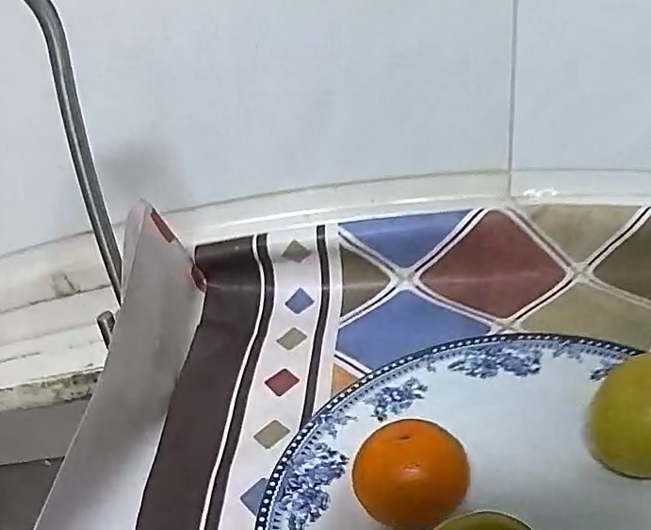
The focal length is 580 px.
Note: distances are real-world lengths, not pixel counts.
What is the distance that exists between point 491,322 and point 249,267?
149 millimetres

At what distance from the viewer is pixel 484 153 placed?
35.2cm

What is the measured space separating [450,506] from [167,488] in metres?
0.132

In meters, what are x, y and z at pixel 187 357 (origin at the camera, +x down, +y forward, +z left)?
(0.048, 0.320, 0.079)

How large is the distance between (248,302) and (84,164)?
0.464 ft

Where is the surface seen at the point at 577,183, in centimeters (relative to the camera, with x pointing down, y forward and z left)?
(-5.9, 35.4, -16.0)

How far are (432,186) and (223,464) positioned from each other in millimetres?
212

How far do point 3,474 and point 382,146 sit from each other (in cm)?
30.3

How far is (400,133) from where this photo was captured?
35.0cm

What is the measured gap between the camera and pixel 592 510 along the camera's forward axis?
0.608 ft

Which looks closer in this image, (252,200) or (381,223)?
(381,223)

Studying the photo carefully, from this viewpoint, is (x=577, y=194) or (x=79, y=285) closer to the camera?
(x=577, y=194)

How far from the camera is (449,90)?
335mm

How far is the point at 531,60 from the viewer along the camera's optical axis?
1.058 feet

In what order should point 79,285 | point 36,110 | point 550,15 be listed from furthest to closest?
point 79,285
point 36,110
point 550,15

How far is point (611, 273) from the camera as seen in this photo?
1.103 ft

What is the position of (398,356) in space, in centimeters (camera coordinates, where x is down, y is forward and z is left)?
(4.7, 29.5, -3.7)

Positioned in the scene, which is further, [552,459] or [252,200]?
[252,200]

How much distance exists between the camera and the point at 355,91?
1.112 feet

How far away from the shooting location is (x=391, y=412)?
24.6 cm

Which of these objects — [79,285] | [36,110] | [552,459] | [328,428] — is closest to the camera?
[552,459]

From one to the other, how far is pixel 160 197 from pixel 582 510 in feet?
1.012

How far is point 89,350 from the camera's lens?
0.368 m
